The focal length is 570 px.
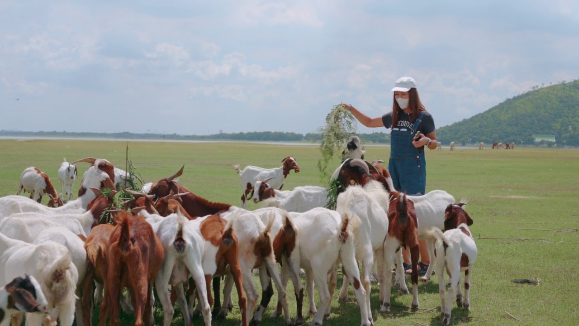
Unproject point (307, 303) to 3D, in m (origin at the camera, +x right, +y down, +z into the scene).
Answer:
(0.28, 2.16, 8.74)

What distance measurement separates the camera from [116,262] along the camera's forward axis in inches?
246

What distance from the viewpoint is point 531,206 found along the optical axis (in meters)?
20.3

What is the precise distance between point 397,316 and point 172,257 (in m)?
3.39

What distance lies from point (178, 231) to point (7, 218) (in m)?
2.51

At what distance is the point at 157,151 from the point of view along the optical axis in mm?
64062

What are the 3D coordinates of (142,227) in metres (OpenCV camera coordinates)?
(-1.69, 0.74, 6.54)

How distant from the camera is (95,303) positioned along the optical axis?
27.4ft

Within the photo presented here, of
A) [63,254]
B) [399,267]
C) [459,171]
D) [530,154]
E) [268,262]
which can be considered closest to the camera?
[63,254]

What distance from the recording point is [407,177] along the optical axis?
9.88 m

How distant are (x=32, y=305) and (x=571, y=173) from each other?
133 feet

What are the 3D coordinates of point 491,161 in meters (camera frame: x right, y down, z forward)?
(18.61, -0.10, 52.34)

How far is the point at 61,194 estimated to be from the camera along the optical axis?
63.2 ft

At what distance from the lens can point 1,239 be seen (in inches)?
248

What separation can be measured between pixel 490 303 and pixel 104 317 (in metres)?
5.64

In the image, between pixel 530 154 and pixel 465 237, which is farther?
pixel 530 154

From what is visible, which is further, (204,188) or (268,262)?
(204,188)

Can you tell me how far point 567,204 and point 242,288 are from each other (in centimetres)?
1782

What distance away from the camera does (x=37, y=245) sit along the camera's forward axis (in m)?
5.98

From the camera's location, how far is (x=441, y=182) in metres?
29.8

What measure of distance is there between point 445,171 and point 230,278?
3210 centimetres

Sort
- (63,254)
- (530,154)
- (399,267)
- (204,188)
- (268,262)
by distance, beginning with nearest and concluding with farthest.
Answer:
(63,254) → (268,262) → (399,267) → (204,188) → (530,154)

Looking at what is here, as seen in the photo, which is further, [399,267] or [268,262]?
[399,267]
